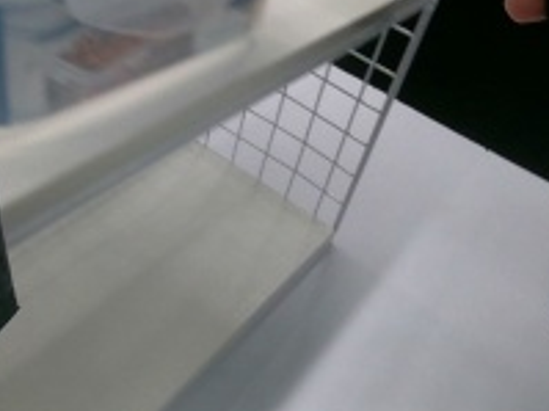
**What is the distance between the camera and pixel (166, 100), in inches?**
7.0 inches

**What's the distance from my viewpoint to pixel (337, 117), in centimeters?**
55.8 centimeters

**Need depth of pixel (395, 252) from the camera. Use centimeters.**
44.7 centimeters

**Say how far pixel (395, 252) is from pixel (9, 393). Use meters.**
0.277 meters

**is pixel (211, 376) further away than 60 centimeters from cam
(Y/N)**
N

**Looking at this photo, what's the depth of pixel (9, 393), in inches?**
11.3 inches

